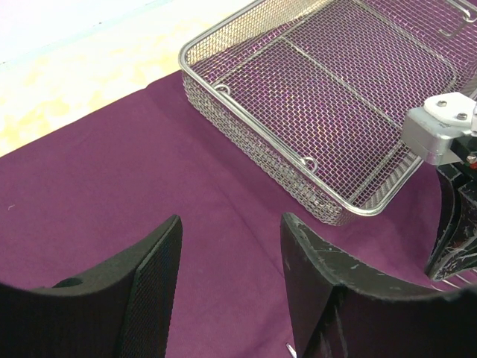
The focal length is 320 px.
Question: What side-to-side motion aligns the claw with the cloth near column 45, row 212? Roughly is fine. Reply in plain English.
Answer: It's 0.18 m left.

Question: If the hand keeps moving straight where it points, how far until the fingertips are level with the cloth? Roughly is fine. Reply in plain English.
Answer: Approx. 0.10 m.

